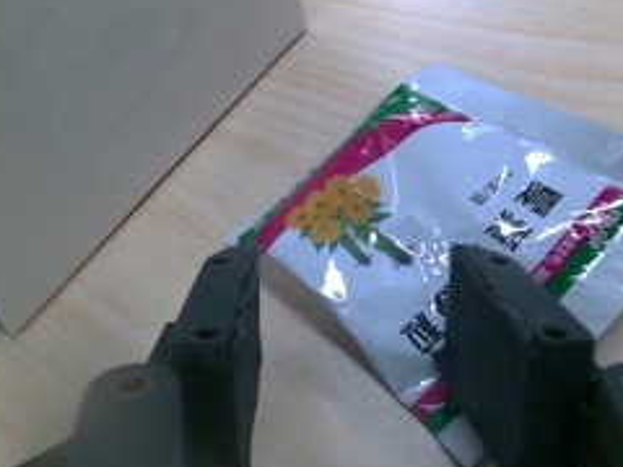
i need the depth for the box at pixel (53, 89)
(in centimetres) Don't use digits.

Twelve centimetres

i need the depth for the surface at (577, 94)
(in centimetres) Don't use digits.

Fourteen centimetres

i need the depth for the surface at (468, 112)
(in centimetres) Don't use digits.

Fourteen centimetres

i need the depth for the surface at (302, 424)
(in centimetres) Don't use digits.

Eleven centimetres

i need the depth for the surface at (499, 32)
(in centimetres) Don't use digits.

Sixteen centimetres

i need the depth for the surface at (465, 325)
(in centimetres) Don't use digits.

Eight centimetres

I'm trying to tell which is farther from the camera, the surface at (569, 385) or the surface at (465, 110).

The surface at (465, 110)

